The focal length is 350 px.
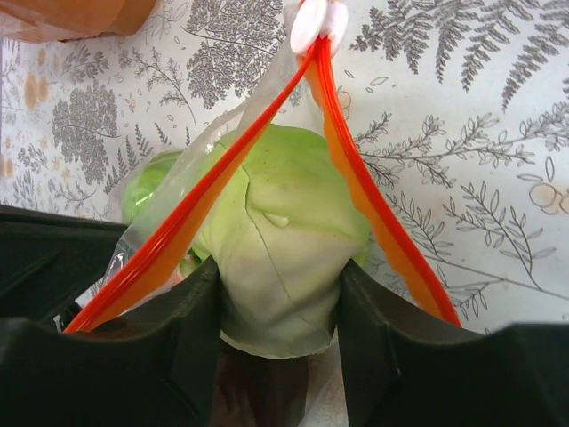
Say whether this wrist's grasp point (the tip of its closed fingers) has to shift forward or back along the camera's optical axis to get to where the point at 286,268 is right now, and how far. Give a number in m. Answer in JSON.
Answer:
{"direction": "back", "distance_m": 0.035}

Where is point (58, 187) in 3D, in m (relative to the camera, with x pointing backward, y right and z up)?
(-0.424, -0.277, 0.037)

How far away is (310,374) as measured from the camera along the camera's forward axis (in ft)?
0.714

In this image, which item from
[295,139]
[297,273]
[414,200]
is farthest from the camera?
[414,200]

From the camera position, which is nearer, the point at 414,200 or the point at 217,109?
the point at 414,200

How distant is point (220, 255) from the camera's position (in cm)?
12.1

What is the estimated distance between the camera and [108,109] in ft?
1.118

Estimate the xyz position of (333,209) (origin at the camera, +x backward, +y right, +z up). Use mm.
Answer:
(-123, 17, 3)

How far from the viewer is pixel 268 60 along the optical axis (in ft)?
0.723

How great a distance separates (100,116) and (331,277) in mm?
329

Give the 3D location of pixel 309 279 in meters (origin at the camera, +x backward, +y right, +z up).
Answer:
(-0.117, 0.008, -0.021)

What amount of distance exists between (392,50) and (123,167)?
0.264 m

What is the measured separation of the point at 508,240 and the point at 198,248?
0.432 feet

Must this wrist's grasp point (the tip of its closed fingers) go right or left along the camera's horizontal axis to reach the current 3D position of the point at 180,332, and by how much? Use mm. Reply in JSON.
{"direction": "left", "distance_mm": 22}

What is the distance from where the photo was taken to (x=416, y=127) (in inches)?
6.68

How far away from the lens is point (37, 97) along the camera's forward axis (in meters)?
0.444

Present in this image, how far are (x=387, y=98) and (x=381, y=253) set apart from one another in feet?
0.263

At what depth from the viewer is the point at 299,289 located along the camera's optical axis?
0.116m

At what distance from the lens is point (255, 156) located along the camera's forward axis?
0.424ft

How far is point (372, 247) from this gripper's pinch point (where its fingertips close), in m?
0.061

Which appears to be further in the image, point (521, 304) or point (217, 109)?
point (217, 109)

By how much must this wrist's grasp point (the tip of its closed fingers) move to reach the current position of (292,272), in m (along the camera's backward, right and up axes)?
(0.034, 0.004, 0.001)

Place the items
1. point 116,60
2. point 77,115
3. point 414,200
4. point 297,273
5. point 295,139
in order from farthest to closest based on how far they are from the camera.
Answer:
point 77,115 → point 116,60 → point 414,200 → point 295,139 → point 297,273

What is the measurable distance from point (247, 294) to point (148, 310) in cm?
3.7

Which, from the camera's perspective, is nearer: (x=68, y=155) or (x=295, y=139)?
(x=295, y=139)

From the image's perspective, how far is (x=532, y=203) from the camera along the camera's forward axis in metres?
0.144

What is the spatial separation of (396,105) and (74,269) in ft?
0.597
